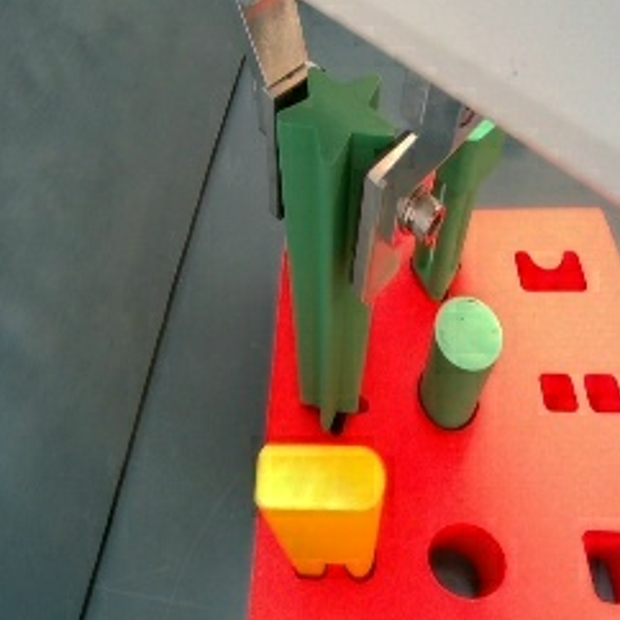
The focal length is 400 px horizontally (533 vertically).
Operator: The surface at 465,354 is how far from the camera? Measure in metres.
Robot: ~0.193 m.
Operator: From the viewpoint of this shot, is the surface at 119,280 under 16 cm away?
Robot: No.
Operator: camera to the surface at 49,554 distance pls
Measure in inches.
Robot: ~9.5 in.
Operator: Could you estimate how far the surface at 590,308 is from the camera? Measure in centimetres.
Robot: ~25.4 cm.
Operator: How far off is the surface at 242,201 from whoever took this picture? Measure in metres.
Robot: ~0.398 m.
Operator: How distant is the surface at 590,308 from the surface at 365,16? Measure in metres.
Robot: ~0.246 m.
